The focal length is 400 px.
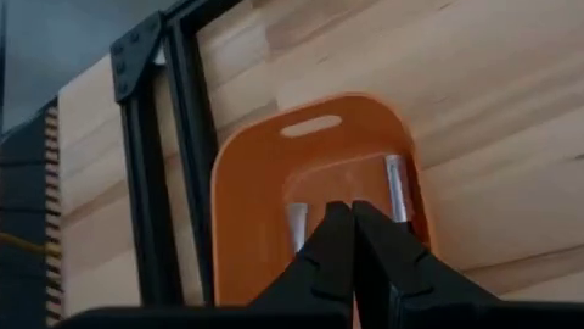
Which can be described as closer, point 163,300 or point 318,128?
point 318,128

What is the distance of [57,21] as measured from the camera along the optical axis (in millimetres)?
2207

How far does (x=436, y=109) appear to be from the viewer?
0.22m

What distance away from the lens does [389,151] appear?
0.22 metres

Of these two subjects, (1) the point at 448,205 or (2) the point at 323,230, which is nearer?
(2) the point at 323,230

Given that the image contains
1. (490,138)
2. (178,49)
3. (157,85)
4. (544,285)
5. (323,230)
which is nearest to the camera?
(323,230)

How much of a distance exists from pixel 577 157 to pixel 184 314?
8.04 inches

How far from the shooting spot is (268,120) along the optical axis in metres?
0.20

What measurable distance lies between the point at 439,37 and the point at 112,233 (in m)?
0.29

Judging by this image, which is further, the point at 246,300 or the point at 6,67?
the point at 6,67

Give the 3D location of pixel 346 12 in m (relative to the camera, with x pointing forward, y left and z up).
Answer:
(0.259, -0.036, 0.102)

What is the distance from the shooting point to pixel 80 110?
39.1 centimetres

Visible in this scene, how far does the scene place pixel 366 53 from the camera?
246mm

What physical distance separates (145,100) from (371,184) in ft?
0.67

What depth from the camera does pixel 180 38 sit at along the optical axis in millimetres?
310

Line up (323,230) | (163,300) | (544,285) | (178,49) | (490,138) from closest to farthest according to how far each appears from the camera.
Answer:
(323,230) → (544,285) → (490,138) → (163,300) → (178,49)

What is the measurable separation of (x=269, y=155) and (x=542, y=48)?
0.16 metres

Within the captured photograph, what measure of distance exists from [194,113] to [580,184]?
0.24 metres

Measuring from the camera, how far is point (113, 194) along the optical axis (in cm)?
34.2

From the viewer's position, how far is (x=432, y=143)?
21.5 centimetres

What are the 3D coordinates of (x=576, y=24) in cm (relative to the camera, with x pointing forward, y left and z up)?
(18.9, -14.3, 7.0)

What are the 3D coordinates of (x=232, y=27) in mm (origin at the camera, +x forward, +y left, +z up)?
(309, 46, 108)

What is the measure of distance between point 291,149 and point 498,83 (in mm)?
118
